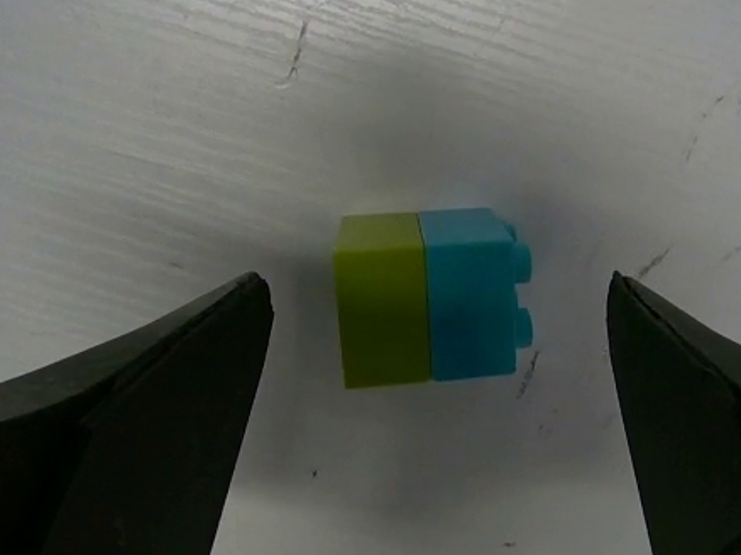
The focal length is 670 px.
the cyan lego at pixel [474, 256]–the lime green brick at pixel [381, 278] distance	0.020 m.
